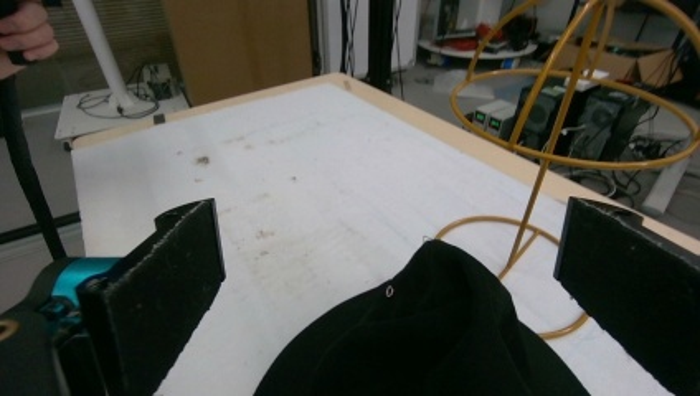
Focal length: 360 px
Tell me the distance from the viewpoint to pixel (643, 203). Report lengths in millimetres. 1320 mm
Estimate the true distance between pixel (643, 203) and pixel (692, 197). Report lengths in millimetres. 298 mm
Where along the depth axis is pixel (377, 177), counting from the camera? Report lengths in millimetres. 499 mm
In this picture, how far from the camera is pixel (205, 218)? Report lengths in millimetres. 86 mm
